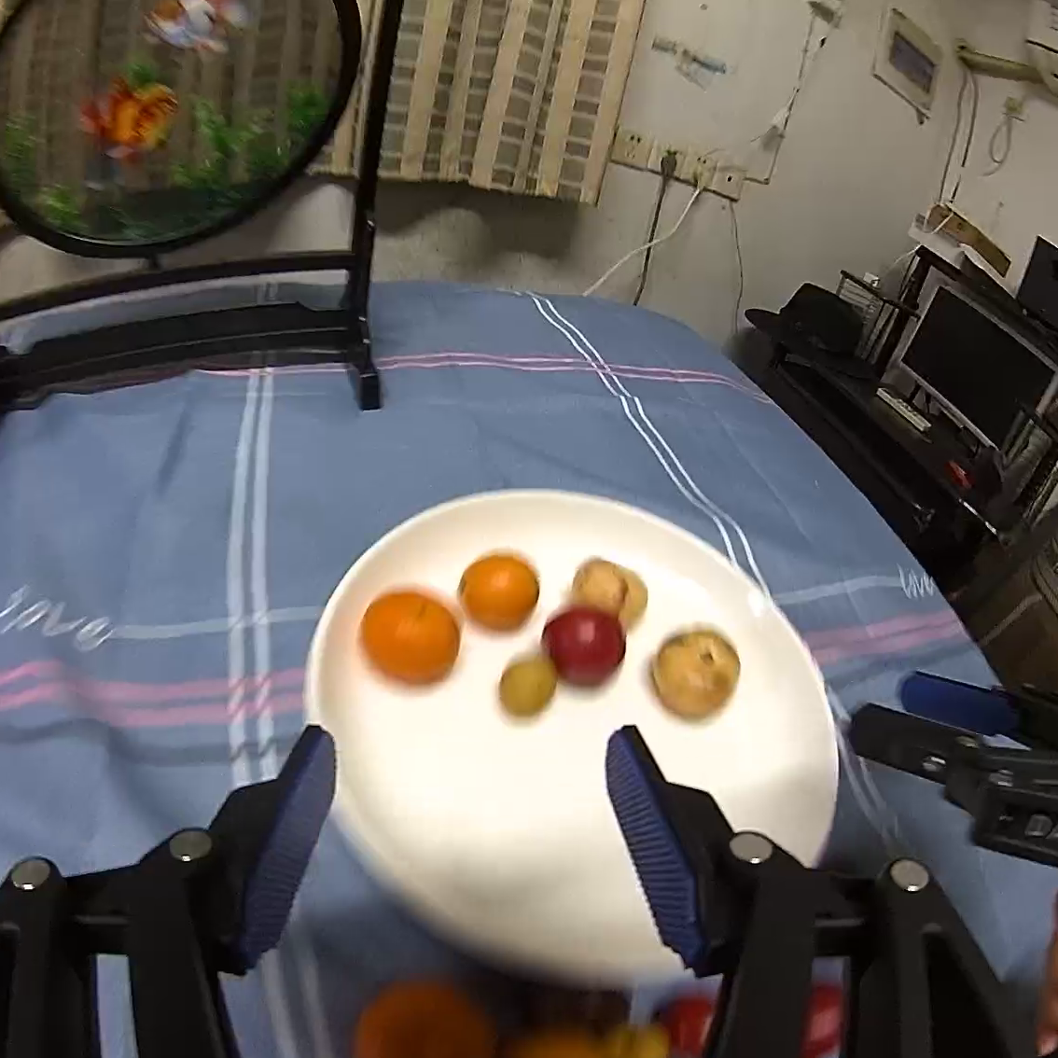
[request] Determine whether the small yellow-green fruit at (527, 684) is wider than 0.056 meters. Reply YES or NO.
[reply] NO
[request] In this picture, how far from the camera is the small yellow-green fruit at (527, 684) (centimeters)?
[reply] That's 24.7 centimeters.
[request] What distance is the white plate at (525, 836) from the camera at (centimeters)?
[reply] It's about 22.0 centimeters away.
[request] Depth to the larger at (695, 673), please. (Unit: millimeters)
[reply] About 255 millimeters.
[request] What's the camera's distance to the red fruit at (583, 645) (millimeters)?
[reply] It's about 253 millimeters away.
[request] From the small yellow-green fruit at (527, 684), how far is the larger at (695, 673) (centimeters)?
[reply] ~8.2 centimeters
